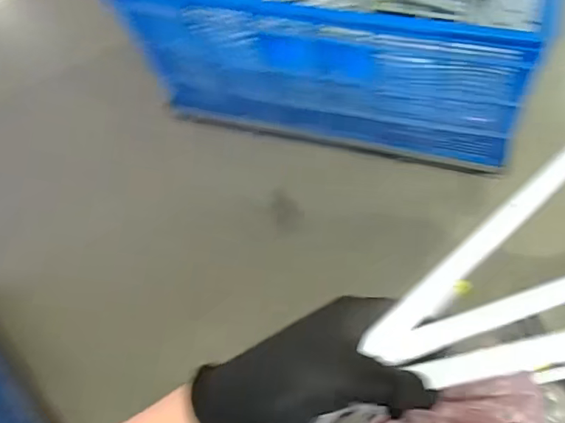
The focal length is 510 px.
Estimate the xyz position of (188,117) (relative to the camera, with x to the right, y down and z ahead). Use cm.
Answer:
(-30.6, -32.3, 175.6)

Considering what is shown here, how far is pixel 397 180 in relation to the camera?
1629mm

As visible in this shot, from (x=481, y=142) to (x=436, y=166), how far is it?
22.1 cm

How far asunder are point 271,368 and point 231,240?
5.512 feet

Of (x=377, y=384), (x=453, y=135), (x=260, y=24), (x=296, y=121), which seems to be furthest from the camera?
(x=296, y=121)

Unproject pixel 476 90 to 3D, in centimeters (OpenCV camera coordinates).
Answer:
(47.6, -29.8, 116.1)

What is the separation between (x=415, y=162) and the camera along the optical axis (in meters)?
1.596

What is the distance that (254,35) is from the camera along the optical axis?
4.125ft

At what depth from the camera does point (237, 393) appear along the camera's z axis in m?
0.328

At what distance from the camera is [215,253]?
203.8cm

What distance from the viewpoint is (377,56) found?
1.150 meters

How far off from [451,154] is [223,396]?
4.207 feet

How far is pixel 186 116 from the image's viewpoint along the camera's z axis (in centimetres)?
175.5

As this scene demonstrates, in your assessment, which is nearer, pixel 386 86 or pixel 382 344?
pixel 382 344

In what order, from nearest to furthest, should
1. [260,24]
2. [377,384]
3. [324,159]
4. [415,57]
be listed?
1. [377,384]
2. [415,57]
3. [260,24]
4. [324,159]

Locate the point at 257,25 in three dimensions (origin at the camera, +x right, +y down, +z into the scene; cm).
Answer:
(-5.9, -46.3, 124.0)

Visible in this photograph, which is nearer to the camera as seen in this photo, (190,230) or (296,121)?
(296,121)

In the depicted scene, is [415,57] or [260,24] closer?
[415,57]

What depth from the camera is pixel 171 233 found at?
2.047m

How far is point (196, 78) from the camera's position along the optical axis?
1.561 meters

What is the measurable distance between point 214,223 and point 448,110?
1051 mm

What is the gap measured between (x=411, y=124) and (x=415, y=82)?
0.224m

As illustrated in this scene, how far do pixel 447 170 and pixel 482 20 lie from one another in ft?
1.597
